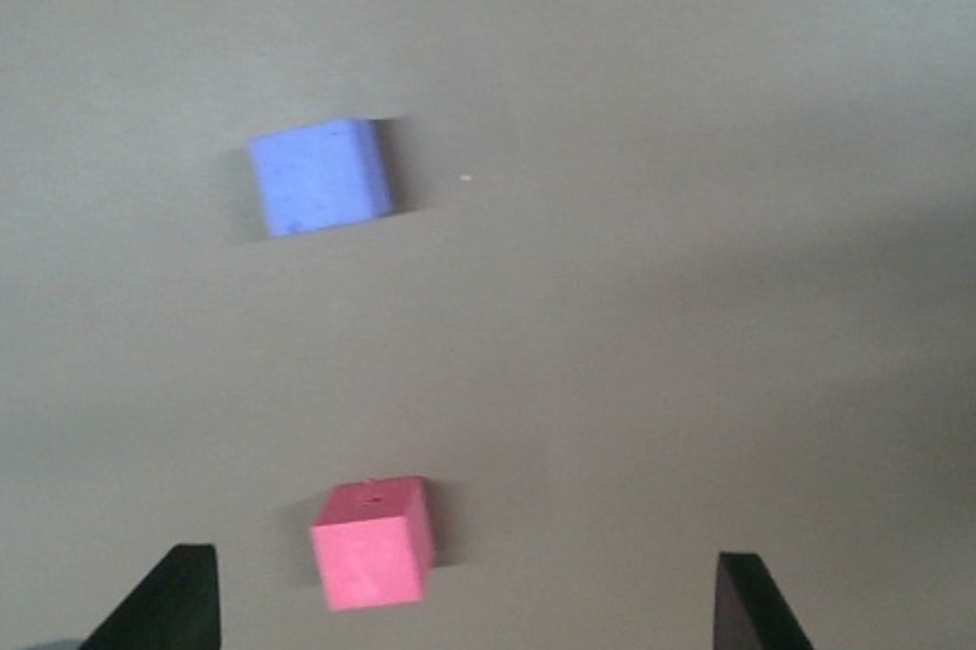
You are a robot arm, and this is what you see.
Is the strip of image to the left of the purple-blue cube at (320, 177) wider than the strip to its right?
no

When a scanner sweeps this picture from top to bottom, does it reach the purple-blue cube at (320, 177) later than the pinkish-red cube at (372, 544)?
no

